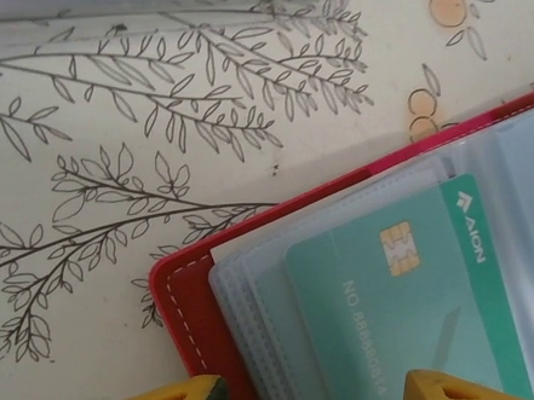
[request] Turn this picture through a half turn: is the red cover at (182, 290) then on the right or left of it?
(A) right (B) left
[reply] (A) right
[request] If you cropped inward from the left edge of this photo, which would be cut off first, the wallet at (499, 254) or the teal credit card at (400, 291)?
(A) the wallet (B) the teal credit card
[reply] (B) the teal credit card
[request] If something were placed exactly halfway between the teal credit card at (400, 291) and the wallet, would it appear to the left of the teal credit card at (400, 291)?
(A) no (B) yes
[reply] (A) no
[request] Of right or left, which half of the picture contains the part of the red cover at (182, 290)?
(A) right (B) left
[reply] (B) left
